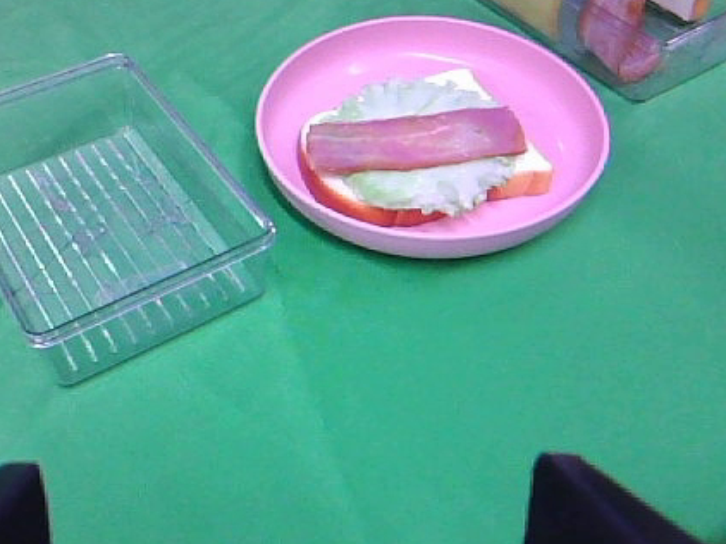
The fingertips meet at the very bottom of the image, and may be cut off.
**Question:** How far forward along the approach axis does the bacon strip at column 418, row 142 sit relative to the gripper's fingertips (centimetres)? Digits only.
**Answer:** 39.5

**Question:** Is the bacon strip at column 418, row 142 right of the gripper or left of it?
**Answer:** right

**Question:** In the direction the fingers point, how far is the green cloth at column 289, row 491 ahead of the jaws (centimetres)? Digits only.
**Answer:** 23.3

